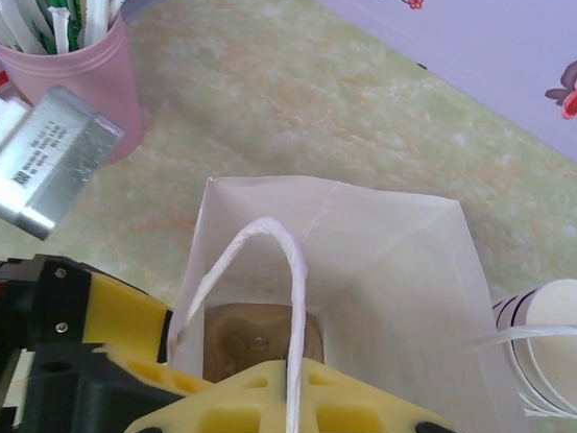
1. quick check: the surface at <80, 182> or the surface at <226, 139> closer to cam?
the surface at <80, 182>
2. Depth-wise, which is further back, the surface at <546, 1> or the surface at <230, 296>?
the surface at <546, 1>
3. how far apart the surface at <80, 182> and the surface at <546, 1>
56 centimetres
4. Is the camera closer to the surface at <34, 22> than to the surface at <332, 167>?
yep
5. Checking: how far is the surface at <34, 22> from the surface at <226, 139>?
23 centimetres
